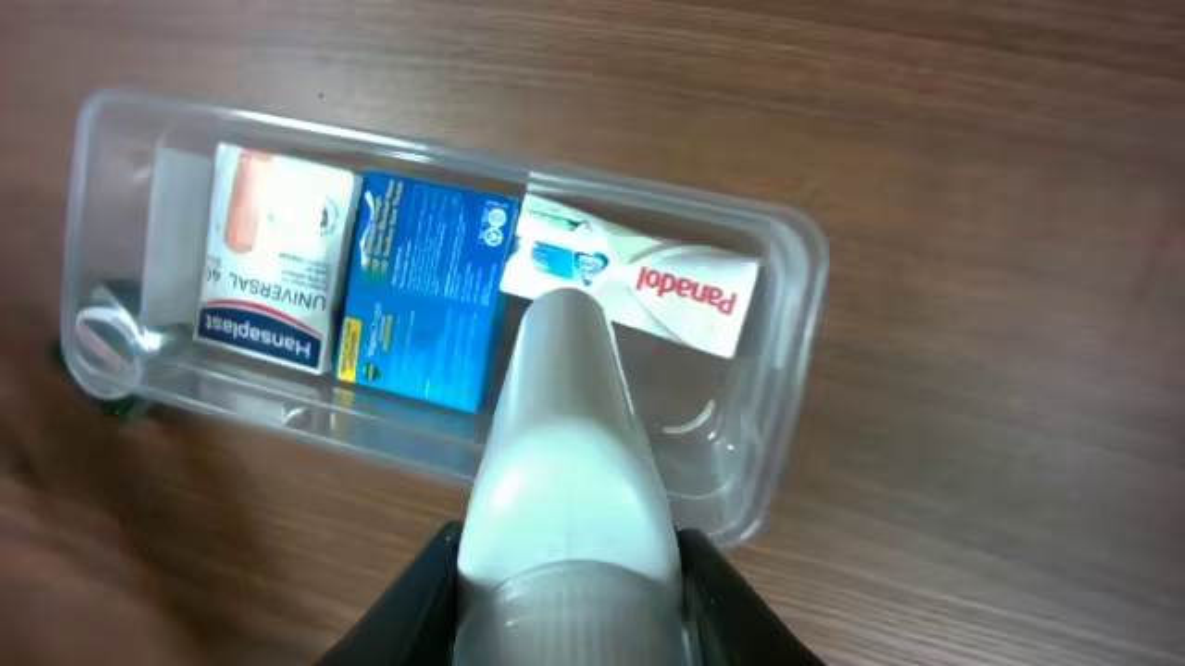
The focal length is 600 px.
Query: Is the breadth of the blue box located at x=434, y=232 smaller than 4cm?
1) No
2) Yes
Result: 1)
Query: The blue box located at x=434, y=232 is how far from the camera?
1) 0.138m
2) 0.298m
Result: 2)
